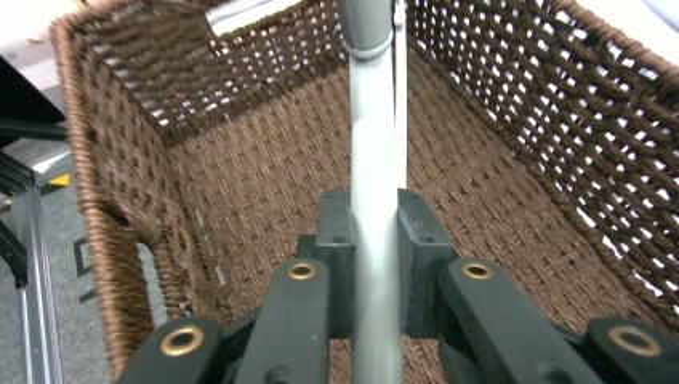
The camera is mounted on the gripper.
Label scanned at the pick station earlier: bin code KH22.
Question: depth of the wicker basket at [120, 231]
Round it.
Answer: 17 centimetres

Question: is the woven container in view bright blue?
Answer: No, the woven container is brown.

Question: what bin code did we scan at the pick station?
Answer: The bin code scanned was KH22.

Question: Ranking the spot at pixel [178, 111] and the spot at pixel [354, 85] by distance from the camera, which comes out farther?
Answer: the spot at pixel [178, 111]

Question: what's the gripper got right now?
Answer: It looks to be holding a pale grey-white tube between its jaws.

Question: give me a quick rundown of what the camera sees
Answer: The dark gripper is over a brown wicker basket, with a pale tube running upright between its jaws. The basket looks empty apart from that. Off to the left there's a grey floor with some metal and black hardware on it.

